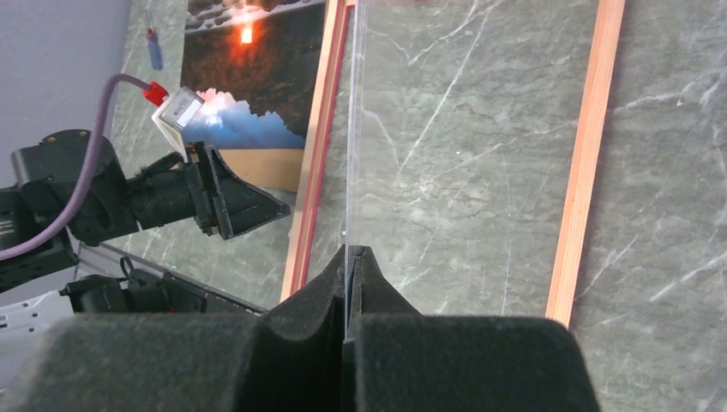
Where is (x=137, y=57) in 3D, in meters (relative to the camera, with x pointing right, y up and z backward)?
(-0.455, 0.287, -0.719)

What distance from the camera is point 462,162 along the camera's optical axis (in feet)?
1.351

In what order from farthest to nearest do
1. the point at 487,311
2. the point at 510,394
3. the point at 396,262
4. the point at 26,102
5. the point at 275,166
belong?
the point at 26,102, the point at 275,166, the point at 396,262, the point at 487,311, the point at 510,394

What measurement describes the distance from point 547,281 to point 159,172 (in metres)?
0.410

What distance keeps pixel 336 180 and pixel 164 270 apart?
0.381 meters

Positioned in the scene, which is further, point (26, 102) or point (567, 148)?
point (26, 102)

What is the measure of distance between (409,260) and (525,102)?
0.697 feet

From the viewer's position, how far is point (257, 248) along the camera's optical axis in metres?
0.545

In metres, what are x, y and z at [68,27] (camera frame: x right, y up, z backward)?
(-0.563, 0.328, -0.686)

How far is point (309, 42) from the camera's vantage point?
518 mm

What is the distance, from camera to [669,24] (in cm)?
33.2

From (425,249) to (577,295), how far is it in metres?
0.157

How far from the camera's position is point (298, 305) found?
84mm

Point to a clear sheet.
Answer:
(354, 129)

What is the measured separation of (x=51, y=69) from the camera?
0.671 meters

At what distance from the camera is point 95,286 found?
517 millimetres

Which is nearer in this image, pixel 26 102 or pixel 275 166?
pixel 275 166

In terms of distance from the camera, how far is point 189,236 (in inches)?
24.30
